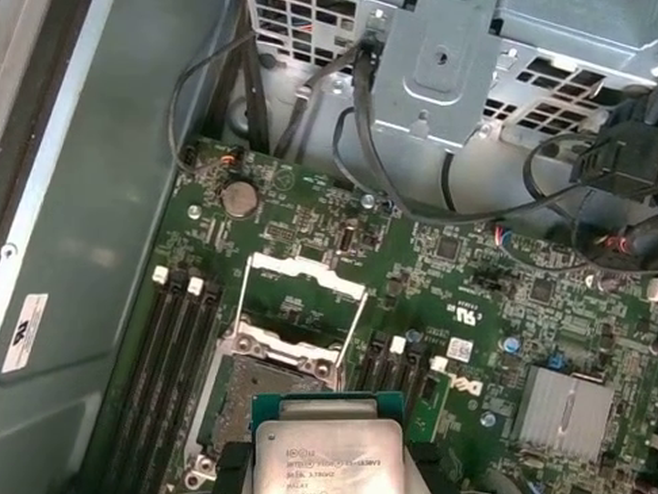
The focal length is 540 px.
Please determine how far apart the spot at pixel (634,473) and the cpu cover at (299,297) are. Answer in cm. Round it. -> 21 centimeters
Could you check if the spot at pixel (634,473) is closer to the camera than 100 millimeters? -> no
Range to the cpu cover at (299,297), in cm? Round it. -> 31 centimeters
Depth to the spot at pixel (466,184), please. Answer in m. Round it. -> 0.33 meters
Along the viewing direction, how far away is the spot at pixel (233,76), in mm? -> 332 millimeters
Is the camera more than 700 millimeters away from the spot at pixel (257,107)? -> no
